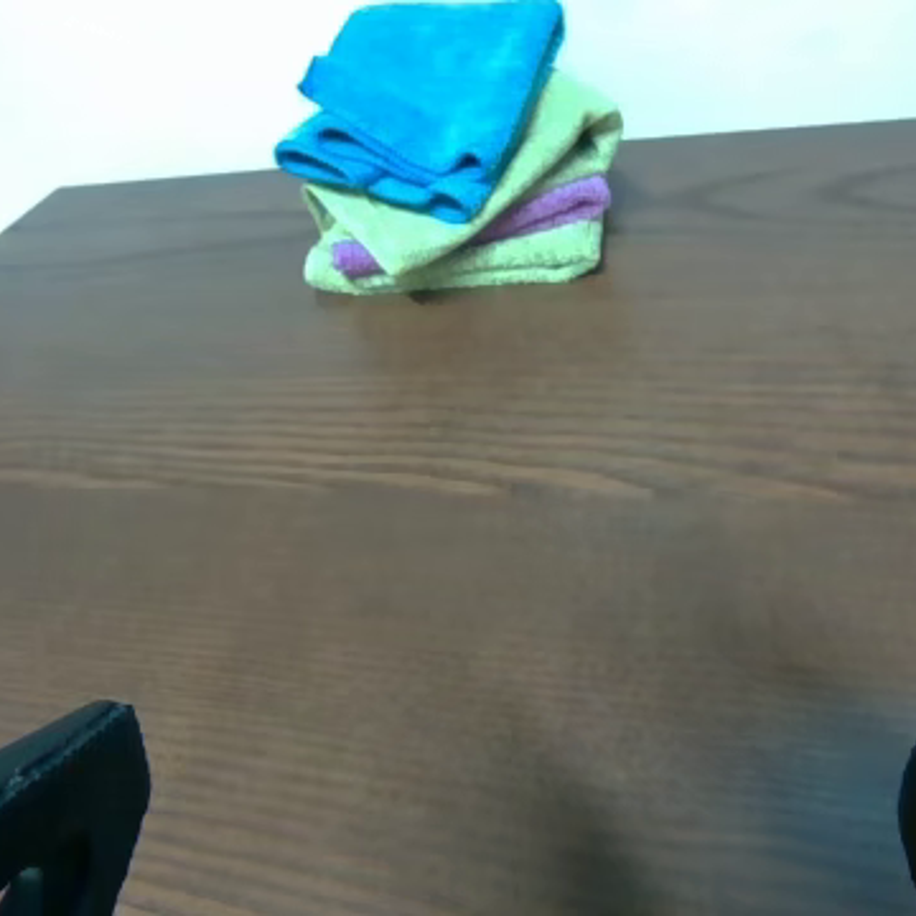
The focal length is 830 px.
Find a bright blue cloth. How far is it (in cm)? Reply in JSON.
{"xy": [423, 85], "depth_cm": 43.0}
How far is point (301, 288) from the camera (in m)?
0.489
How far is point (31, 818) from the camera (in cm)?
7.5
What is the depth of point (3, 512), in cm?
37.6
